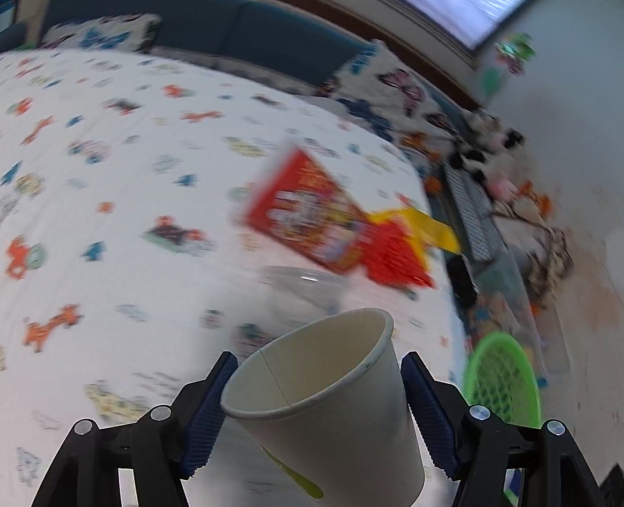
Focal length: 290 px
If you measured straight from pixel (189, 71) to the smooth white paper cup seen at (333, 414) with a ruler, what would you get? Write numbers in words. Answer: Nineteen inches.
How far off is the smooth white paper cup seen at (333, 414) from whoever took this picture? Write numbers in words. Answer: Three inches.
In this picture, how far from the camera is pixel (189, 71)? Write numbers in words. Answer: Fourteen inches.
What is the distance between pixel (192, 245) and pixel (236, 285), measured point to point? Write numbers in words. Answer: Two inches.
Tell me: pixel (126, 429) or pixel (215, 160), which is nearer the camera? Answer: Pixel (126, 429).
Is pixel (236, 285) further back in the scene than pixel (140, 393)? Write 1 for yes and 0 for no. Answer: 1
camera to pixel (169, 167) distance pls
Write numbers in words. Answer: Ten inches.
